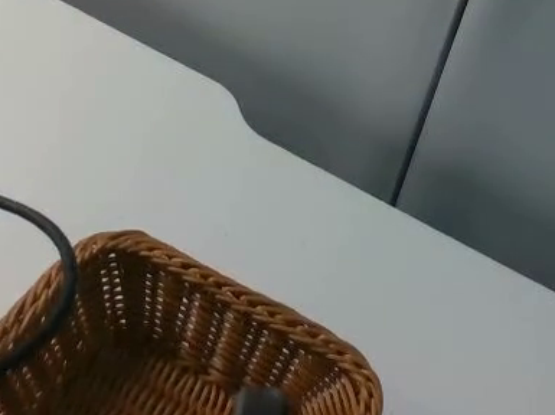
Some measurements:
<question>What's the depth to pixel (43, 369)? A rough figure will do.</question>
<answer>48 centimeters</answer>
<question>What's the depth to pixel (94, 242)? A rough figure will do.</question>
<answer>49 centimeters</answer>
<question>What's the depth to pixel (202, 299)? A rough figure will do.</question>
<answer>49 centimeters</answer>
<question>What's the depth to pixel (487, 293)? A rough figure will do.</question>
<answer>59 centimeters</answer>
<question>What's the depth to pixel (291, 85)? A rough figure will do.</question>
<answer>72 centimeters</answer>
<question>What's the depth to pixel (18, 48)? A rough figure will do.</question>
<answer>68 centimeters</answer>
